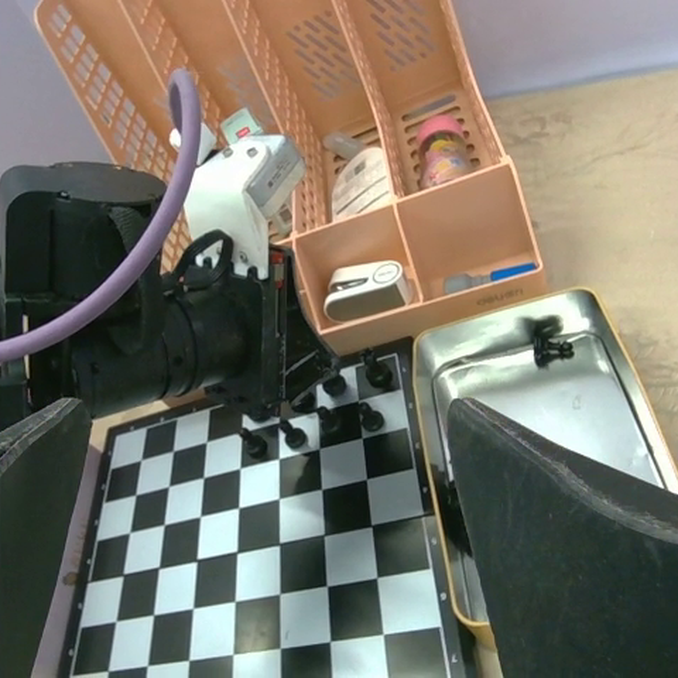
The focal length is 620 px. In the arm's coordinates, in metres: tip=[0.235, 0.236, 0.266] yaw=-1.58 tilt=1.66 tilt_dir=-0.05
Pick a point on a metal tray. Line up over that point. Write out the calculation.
Metal tray: at (575, 399)
Where the gripper would land: below the picture
Offset right in the picture ≈ 0.088 m
Offset up in the picture ≈ 0.151 m
Picture right, in the arm's axes = (cos(yaw), sin(yaw)) = (cos(-1.58), sin(-1.58)) = (-0.009, -1.000)
Picture up, in the arm's axes = (-sin(yaw), cos(yaw)) = (1.000, -0.009)
Move = offset right × picture right + offset up × picture up = 0.088 × (-0.009, -1.000) + 0.151 × (1.000, -0.009) = (0.150, -0.089) m
Goal = tip + move = (0.235, 0.236) + (0.150, -0.089) = (0.385, 0.147) m
Length of the move = √(0.150² + (-0.089)²) = 0.174 m
Lined up before the move (within 0.02 m)? 0.174 ≥ 0.02, so no
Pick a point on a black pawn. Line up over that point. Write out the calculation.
Black pawn: at (372, 417)
Where the gripper would land: below the picture
Offset right in the picture ≈ -0.039 m
Offset up in the picture ≈ 0.168 m
Picture right, in the arm's axes = (cos(yaw), sin(yaw)) = (cos(-1.58), sin(-1.58)) = (-0.009, -1.000)
Picture up, in the arm's axes = (-sin(yaw), cos(yaw)) = (1.000, -0.009)
Move = offset right × picture right + offset up × picture up = -0.039 × (-0.009, -1.000) + 0.168 × (1.000, -0.009) = (0.168, 0.037) m
Goal = tip + move = (0.235, 0.236) + (0.168, 0.037) = (0.403, 0.273) m
Length of the move = √(0.168² + 0.037²) = 0.172 m
Lined up before the move (within 0.02 m)? 0.172 ≥ 0.02, so no
